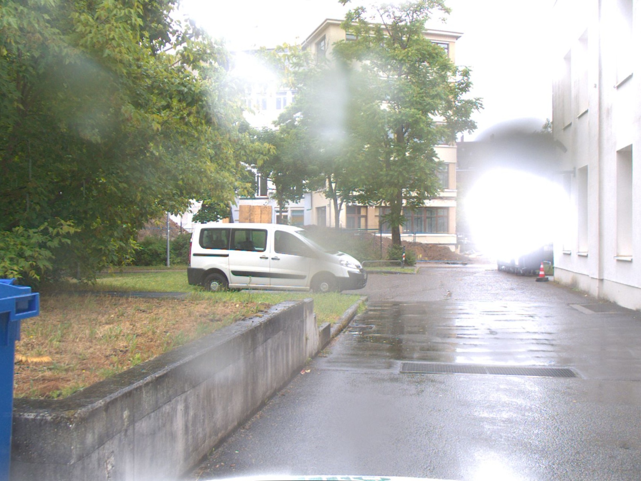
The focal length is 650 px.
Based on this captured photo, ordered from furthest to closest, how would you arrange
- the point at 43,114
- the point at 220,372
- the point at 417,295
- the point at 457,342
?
the point at 417,295, the point at 457,342, the point at 43,114, the point at 220,372

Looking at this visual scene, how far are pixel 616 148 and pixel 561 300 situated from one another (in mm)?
3541

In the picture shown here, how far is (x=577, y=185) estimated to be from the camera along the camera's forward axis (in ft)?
61.0

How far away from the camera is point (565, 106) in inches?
799

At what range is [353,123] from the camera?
123 ft

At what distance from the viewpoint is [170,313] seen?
6.50m

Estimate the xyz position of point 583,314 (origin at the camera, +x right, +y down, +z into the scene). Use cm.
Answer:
(519, 138, 1290)

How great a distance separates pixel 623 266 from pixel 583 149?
4.59m

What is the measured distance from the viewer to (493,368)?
7894 mm

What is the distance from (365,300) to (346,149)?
17614 mm

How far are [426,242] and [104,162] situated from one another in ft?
190

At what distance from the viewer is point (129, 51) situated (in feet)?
18.5

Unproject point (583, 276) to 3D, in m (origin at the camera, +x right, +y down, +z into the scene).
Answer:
(7.22, 0.94, 17.91)

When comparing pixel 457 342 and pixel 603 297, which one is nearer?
pixel 457 342

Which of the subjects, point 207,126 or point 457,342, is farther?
point 457,342

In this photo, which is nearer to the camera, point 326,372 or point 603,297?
point 326,372

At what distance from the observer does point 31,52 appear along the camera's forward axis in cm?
538

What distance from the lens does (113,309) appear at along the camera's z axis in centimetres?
685

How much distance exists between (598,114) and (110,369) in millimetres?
14981

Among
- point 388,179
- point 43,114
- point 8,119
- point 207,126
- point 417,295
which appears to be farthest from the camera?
point 388,179

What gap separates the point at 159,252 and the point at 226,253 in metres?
15.4

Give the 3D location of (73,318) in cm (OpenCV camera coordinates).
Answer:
(-236, 71, 615)

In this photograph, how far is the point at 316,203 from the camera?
64906mm
